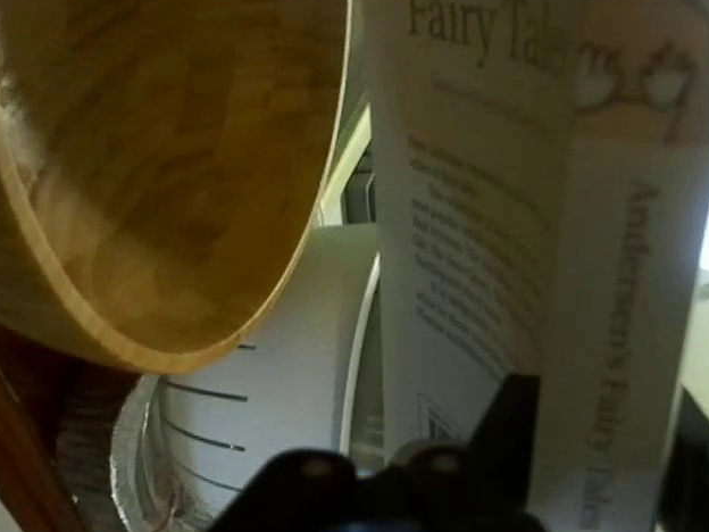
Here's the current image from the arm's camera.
Operator: Compared with the bowl seen at (x=158, y=99), is the point at (x=656, y=175) closer to the camera? Answer yes or no.
Robot: Yes
Operator: Depth of the point at (x=146, y=139) from the viewer? Tell me briefly.
Robot: Close to 0.438 m.
Operator: Roughly how far is the point at (x=255, y=401) from the bowl seen at (x=158, y=99) in the actual scene? Tell me briefly.
Robot: Close to 0.163 m.
Operator: Next, the distance between the point at (x=146, y=139) and the point at (x=161, y=149). Tell me briefly.
Robot: Best guess: 0.009 m.
Operator: Let me know the depth of the point at (x=218, y=392). Answer in a sentence.
Robot: The point at (x=218, y=392) sits about 0.441 m away.
